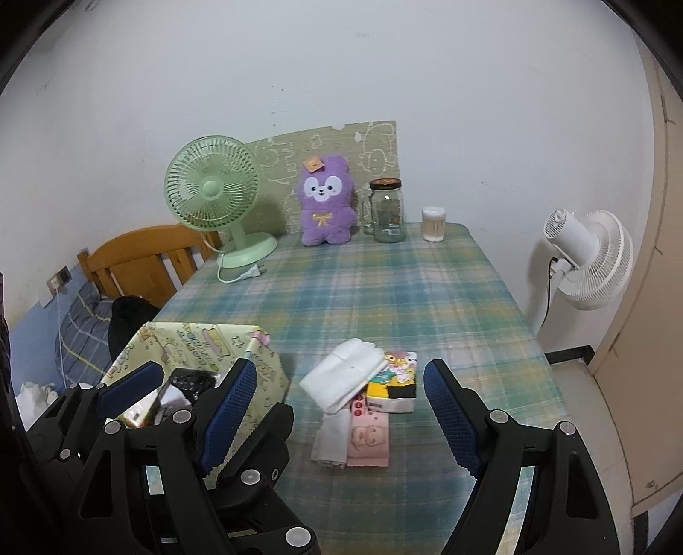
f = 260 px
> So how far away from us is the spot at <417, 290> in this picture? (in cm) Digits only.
42.6
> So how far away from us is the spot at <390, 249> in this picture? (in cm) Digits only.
56.3
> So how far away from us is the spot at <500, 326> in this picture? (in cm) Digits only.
32.6
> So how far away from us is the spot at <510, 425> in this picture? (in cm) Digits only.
6.4
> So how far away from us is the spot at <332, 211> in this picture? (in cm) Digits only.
58.0
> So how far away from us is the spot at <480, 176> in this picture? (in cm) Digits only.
56.7
